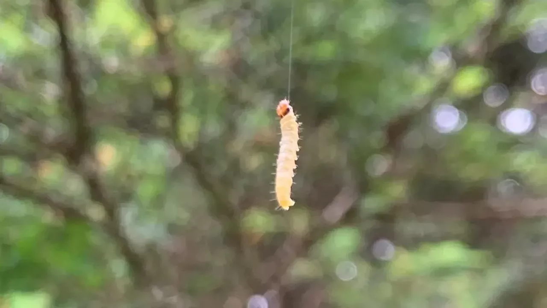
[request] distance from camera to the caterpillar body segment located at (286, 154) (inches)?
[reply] Roughly 5.3 in from the viewpoint.
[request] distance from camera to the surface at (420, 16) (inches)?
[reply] Roughly 6.6 in from the viewpoint.
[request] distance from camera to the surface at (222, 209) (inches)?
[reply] Roughly 7.9 in from the viewpoint.
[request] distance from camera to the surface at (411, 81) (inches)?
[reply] Roughly 7.3 in from the viewpoint.
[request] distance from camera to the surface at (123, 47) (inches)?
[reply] Roughly 7.1 in from the viewpoint.
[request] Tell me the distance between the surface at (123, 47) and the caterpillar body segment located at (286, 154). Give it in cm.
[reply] About 6.7 cm.
